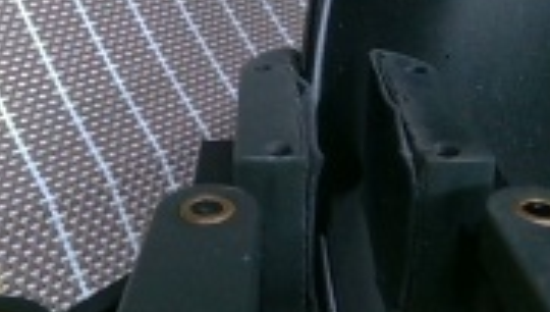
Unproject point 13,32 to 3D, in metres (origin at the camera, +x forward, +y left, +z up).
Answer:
(0.138, 0.055, 0.026)

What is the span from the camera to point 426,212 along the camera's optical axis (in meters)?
0.078

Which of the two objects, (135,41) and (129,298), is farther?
(135,41)

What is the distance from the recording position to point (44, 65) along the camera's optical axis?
139 mm

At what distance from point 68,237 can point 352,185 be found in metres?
0.058

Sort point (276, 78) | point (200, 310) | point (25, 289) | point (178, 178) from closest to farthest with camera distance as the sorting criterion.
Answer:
point (200, 310), point (276, 78), point (25, 289), point (178, 178)

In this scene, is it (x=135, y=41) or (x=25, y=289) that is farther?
(x=135, y=41)

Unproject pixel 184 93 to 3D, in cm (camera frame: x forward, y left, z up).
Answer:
(15.6, 2.1, 1.5)

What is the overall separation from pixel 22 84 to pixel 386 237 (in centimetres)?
8.5

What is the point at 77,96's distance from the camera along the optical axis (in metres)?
0.141

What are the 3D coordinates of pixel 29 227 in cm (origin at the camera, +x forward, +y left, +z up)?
(12.7, 4.6, -1.3)

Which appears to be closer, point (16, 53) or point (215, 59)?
point (16, 53)

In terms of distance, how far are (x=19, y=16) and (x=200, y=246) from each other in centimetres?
9.4

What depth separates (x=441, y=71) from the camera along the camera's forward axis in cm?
13.9

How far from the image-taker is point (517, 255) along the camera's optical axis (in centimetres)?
6.6

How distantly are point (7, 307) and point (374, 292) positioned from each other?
0.061 metres

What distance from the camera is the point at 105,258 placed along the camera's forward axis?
0.437 feet

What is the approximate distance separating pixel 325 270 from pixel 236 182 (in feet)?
0.082

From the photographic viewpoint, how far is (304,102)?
0.307ft

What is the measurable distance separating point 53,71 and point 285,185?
8.0 cm

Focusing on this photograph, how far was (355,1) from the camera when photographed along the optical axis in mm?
116

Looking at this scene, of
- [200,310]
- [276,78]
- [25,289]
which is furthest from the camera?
[25,289]

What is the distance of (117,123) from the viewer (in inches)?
5.65
